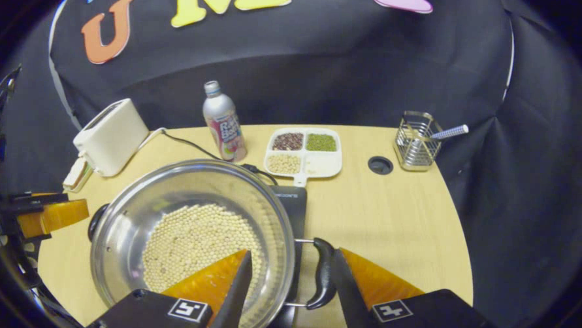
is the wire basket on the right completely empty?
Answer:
no, something's sticking out of it
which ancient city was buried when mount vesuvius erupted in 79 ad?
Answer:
pompeii
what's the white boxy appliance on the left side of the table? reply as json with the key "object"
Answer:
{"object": "toaster"}
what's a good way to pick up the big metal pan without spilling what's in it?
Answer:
hold both handles, keep it level
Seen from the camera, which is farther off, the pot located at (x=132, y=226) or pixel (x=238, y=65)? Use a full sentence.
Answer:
Comparing pixel (x=238, y=65) and the pot located at (x=132, y=226), the more distant object is pixel (x=238, y=65).
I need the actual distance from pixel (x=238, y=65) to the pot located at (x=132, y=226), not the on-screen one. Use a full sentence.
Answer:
The actual distance between pixel (x=238, y=65) and the pot located at (x=132, y=226) is close to 50.0 cm.
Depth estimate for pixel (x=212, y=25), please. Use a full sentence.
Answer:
From the lens, pixel (x=212, y=25) is about 41.9 cm away.
